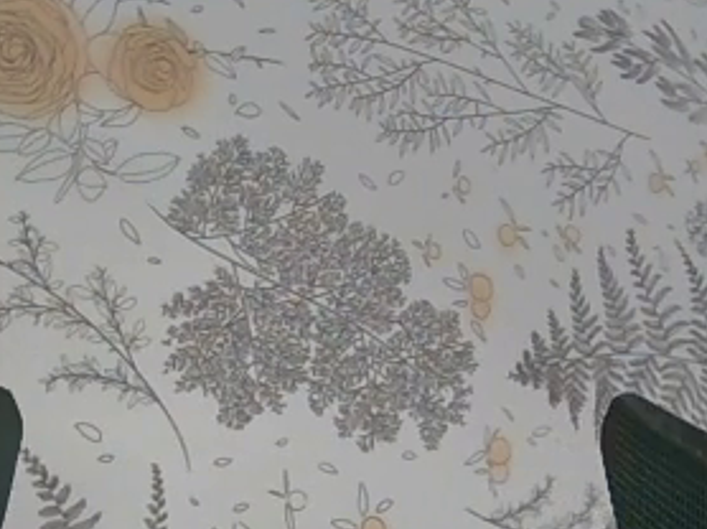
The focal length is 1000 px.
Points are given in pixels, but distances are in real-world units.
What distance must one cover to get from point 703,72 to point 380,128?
0.589 ft

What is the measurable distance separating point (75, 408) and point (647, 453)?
18.8cm

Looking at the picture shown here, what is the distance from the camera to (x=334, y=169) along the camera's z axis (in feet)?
1.094

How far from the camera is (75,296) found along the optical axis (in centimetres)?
28.0

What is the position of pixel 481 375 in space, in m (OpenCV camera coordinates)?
(0.046, 0.040, 0.361)

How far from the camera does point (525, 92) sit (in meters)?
0.386

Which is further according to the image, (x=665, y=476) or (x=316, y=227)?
(x=316, y=227)

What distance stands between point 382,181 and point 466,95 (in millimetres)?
52

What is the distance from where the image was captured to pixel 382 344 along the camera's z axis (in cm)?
33.8

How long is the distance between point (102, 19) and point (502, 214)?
161 millimetres

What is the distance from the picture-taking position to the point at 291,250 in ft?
1.055

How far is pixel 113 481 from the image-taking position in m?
0.281

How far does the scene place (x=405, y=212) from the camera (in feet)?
1.143

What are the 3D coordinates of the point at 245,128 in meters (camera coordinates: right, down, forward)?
(-0.034, -0.043, 0.316)

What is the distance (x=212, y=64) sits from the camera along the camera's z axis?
1.023 feet

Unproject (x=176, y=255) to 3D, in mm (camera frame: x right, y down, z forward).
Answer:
(-53, -3, 299)

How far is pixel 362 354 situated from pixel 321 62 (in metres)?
0.098

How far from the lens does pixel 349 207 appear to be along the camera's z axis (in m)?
0.335

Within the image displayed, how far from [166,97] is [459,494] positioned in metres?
0.168
